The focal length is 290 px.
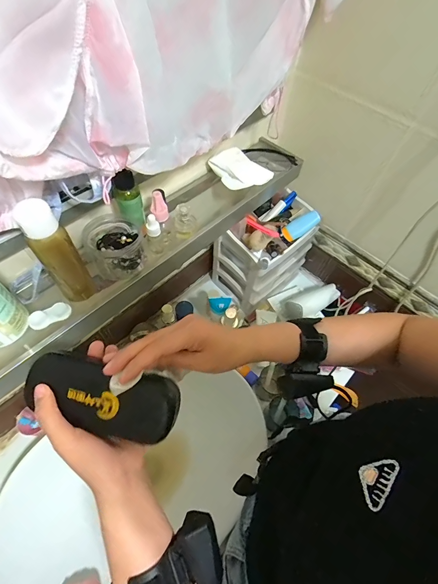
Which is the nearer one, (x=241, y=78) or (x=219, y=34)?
(x=219, y=34)

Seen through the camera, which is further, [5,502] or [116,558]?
[5,502]

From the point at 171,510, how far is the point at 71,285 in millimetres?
571

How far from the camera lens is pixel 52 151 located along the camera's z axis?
295 mm

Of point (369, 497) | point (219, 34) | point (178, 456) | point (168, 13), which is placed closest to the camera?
point (369, 497)

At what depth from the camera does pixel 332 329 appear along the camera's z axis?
37.9 cm

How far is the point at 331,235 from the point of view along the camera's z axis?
824mm

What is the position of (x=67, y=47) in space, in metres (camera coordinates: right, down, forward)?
(-0.112, -0.181, 0.218)

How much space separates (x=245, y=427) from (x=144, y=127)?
64.4 centimetres

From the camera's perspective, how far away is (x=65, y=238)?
1.130 feet

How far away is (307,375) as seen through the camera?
376 millimetres

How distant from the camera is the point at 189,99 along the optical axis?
38.0 cm

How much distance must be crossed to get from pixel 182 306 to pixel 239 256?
0.201 meters

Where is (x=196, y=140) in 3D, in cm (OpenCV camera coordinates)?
(-3.4, -22.5, 43.8)

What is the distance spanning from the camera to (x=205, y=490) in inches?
26.91

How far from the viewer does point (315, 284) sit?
988 mm

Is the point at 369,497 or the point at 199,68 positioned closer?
the point at 369,497

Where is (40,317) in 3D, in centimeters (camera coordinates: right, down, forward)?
(-24.8, 3.5, 40.9)

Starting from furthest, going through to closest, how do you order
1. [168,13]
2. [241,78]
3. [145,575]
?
[241,78] → [168,13] → [145,575]

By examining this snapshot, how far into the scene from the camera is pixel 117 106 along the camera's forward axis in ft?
0.933

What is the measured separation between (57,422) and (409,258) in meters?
0.907

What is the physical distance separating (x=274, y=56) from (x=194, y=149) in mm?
172

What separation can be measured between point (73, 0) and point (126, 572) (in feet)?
1.516
